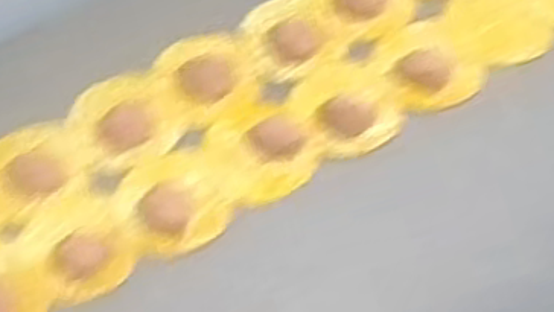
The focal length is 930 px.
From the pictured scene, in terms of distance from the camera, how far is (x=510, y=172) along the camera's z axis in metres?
0.68

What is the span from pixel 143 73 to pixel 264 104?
97 mm

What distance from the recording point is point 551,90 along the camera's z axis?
2.299 feet

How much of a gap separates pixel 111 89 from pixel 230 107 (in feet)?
0.31

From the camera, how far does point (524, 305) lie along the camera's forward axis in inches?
25.99

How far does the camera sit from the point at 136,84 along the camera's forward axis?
2.340 ft

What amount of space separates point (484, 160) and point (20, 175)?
0.34m

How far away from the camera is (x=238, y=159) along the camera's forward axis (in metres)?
0.68

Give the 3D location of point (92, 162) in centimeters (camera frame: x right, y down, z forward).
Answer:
(-13.7, 0.4, 68.2)

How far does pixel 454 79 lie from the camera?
0.70 m

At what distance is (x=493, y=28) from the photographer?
2.413ft

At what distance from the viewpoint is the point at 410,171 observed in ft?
2.24

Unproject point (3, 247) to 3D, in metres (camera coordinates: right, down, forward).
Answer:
(-0.194, 0.065, 0.648)

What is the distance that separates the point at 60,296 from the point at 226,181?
0.14m

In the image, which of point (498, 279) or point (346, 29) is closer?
point (498, 279)

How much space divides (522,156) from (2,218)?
1.234ft

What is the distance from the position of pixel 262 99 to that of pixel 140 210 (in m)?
0.13

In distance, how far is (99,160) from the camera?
683mm

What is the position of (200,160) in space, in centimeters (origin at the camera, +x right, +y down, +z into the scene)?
(-5.7, 0.3, 68.2)

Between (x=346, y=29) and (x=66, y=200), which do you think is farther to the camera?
(x=346, y=29)
